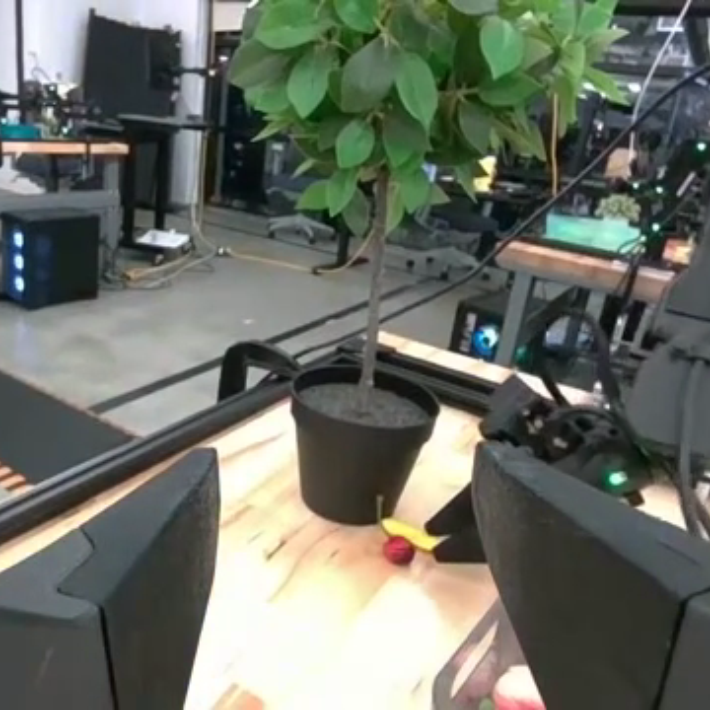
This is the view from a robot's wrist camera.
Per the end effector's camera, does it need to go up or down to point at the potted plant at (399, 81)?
Going by the hand-eye camera, the hand must shift toward the potted plant at (399, 81) up.
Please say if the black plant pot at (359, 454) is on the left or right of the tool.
To reach the black plant pot, the hand has to go right.
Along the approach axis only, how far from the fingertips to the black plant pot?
The remaining forward travel before the fingers are even with the black plant pot is 33.8 centimeters.
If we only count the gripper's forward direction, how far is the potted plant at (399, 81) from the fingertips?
In the pointing direction, the distance still to close between the jaws and the potted plant at (399, 81) is 28.1 centimeters.
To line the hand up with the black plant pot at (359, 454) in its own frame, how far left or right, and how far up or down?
The in-plane displacement from the gripper axis to the black plant pot at (359, 454) amounts to 4.6 centimeters right and 17.7 centimeters down.
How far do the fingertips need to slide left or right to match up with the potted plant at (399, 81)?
The TCP must translate sideways to align with the potted plant at (399, 81), by 5.1 centimeters right.
